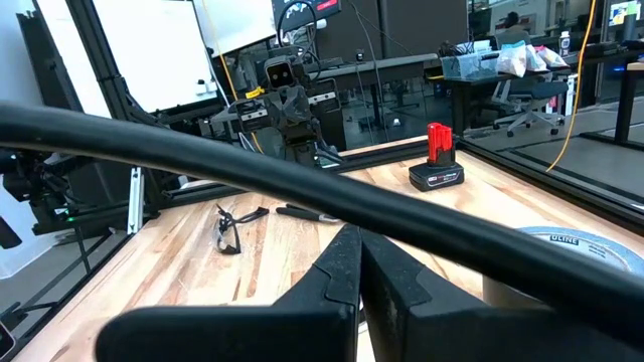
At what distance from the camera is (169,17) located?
9.172ft

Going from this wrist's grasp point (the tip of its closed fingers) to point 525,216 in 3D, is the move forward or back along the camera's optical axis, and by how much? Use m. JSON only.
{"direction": "forward", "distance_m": 0.338}

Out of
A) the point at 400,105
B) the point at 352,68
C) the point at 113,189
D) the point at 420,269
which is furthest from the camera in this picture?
the point at 400,105

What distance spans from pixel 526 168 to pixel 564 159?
2.610 meters

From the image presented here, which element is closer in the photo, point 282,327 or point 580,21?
point 282,327

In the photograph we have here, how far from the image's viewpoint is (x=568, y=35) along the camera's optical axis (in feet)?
7.769

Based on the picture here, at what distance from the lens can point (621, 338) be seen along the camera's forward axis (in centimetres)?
3.5

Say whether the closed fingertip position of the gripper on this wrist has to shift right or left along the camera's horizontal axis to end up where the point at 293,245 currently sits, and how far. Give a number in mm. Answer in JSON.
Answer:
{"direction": "left", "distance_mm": 63}

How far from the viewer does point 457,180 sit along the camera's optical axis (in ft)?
1.933

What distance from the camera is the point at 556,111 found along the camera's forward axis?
142.93 inches

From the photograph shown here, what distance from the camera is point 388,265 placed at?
7.4 centimetres

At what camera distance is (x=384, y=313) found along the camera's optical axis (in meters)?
0.072

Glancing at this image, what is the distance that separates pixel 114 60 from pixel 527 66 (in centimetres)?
227.5

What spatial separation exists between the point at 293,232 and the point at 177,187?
46.0cm

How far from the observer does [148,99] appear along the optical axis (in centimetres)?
271.6

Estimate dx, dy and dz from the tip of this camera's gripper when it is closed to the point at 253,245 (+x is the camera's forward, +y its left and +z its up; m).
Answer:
(0.403, 0.129, -0.083)

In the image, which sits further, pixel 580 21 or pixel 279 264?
pixel 580 21

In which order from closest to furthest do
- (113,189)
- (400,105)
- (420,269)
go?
(420,269) → (113,189) → (400,105)

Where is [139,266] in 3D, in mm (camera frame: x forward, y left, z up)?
(514, 302, -137)

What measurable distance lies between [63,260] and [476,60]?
3337 mm

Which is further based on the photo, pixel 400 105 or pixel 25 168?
pixel 400 105

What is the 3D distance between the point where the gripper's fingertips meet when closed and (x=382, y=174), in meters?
0.613

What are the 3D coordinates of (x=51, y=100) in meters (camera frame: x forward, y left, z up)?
(2.285, 1.972, 0.580)

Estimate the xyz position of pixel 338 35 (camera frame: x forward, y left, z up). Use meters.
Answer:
(1.650, -0.052, 0.744)

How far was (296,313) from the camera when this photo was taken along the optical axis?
3.4 centimetres

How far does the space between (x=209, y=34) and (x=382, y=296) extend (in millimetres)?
3647

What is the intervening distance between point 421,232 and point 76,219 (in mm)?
944
